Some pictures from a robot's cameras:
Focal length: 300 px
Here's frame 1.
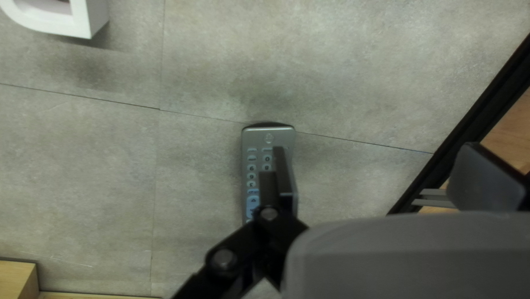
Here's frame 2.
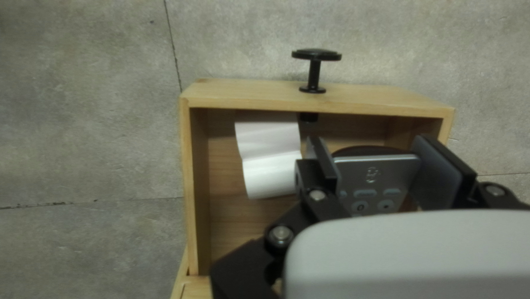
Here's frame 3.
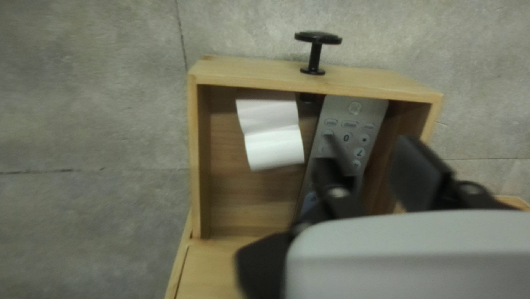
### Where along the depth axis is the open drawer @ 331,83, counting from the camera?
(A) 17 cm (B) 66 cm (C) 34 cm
(A) 17 cm

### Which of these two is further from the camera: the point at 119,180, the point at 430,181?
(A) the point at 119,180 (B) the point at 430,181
(A) the point at 119,180

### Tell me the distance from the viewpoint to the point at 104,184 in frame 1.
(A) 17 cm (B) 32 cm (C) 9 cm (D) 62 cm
(B) 32 cm

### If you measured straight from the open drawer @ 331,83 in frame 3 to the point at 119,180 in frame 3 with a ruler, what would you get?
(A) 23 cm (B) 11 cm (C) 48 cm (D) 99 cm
(A) 23 cm

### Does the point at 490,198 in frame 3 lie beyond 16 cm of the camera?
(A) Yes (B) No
(B) No

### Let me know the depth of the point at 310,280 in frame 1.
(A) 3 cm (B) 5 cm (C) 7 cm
(C) 7 cm

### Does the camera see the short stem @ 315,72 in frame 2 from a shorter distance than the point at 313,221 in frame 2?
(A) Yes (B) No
(B) No

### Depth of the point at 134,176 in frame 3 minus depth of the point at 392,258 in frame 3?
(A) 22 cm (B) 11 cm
(A) 22 cm

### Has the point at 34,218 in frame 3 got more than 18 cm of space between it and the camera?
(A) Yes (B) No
(A) Yes

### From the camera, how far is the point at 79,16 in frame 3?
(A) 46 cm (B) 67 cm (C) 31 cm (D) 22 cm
(D) 22 cm

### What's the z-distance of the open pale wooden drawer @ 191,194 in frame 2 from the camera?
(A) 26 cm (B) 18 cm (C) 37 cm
(B) 18 cm

